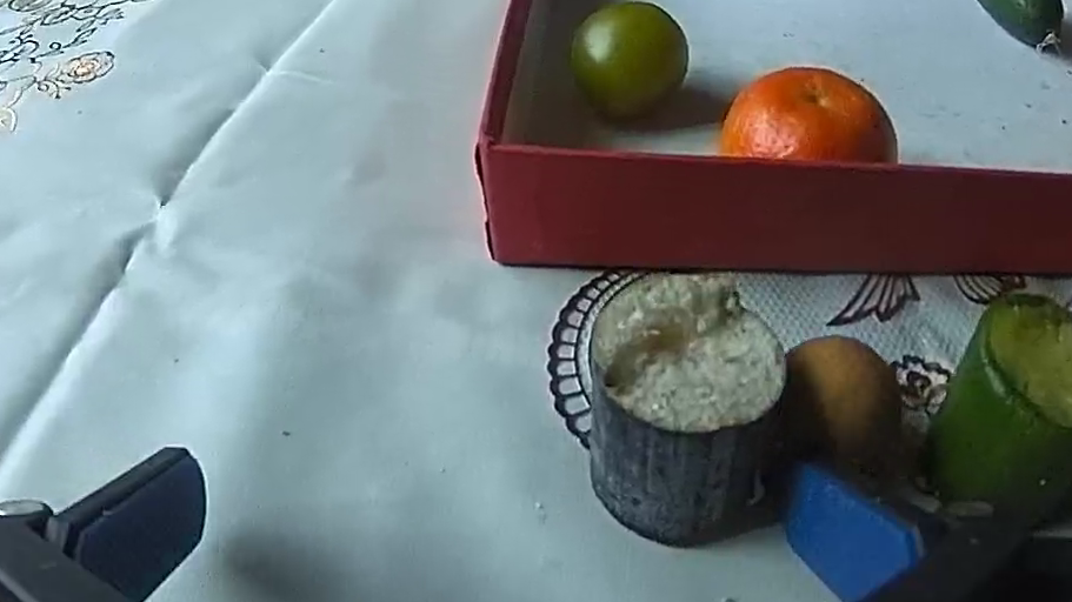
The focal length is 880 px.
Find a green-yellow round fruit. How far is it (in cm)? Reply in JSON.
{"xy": [628, 57], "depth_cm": 23.9}
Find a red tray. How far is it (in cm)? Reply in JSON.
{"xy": [931, 209], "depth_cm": 17.9}
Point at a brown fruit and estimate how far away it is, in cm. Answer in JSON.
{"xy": [845, 401], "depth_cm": 14.3}
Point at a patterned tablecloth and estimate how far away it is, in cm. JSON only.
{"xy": [108, 206], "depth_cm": 24.4}
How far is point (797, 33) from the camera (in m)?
0.292
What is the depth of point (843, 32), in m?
0.290
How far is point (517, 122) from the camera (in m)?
0.232
